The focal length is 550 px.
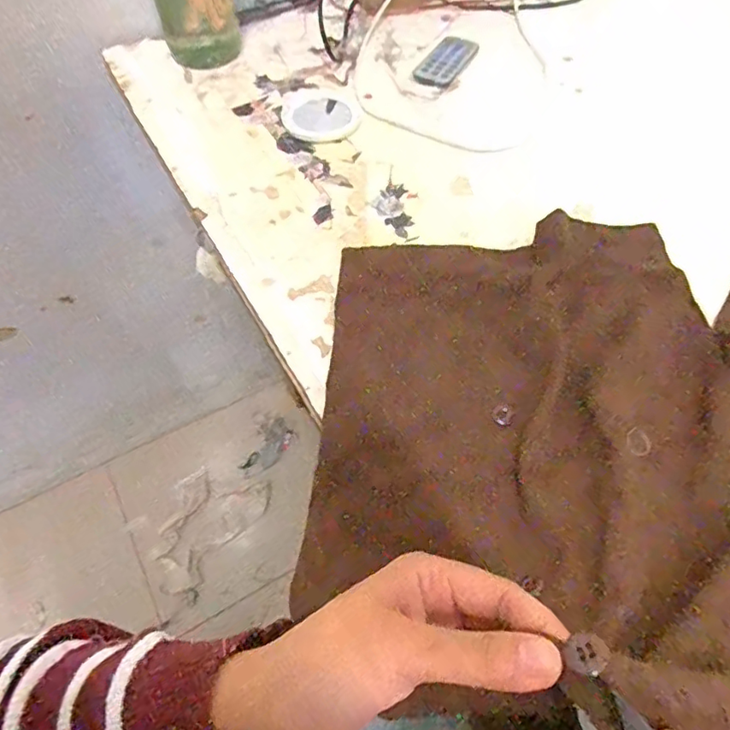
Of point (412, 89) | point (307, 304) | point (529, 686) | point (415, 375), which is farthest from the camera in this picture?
point (412, 89)

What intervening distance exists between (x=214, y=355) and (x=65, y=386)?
267 mm

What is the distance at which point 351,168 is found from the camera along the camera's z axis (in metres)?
0.49

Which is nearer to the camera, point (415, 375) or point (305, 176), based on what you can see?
point (415, 375)

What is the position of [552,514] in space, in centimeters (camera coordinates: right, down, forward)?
(10.1, 8.1, 29.8)

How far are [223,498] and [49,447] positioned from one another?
0.34 metres

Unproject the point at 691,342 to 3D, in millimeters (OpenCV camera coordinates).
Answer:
(222, -15, 375)

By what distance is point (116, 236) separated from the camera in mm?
807

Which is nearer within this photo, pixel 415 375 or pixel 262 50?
pixel 415 375

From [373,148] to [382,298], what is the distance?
184mm

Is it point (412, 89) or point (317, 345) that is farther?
point (412, 89)

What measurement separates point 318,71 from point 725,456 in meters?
0.51

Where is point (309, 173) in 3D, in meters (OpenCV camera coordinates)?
(-0.050, -0.170, 0.488)

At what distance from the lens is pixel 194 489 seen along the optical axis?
109.5 centimetres

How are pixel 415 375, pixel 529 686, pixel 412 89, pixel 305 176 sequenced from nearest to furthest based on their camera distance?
pixel 529 686, pixel 415 375, pixel 305 176, pixel 412 89

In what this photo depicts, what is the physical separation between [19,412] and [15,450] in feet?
0.30

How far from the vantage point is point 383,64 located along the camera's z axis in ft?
1.88

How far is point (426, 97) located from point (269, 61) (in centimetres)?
17.6

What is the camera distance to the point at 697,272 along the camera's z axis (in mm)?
417

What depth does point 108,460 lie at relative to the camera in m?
1.12

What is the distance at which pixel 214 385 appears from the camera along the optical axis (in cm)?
114.8

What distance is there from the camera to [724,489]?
0.964 feet

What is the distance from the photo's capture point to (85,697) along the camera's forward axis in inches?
9.97
